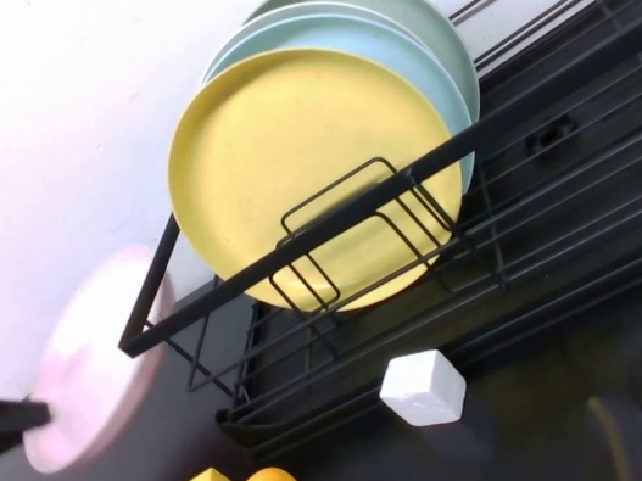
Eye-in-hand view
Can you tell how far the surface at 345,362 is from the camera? about 0.492 metres
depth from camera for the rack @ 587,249 about 0.432 metres
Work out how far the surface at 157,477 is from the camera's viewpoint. about 0.561 metres
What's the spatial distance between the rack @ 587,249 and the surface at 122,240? about 0.516 metres
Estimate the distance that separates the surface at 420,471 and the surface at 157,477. about 0.237 metres
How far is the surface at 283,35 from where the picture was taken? about 0.466 metres
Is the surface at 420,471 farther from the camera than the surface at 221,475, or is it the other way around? the surface at 221,475
